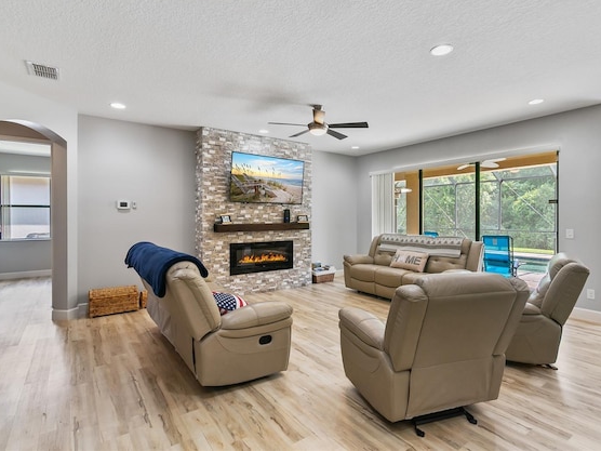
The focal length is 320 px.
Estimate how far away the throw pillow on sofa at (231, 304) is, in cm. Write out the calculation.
Endpoints: (216, 303), (246, 303)
True size ≈ 27.2 cm
Apparent size = 246 - 216 = 30 px
Depth = focal length * true size / apparent size = 320 * 27.2 / 30 = 290.1 cm
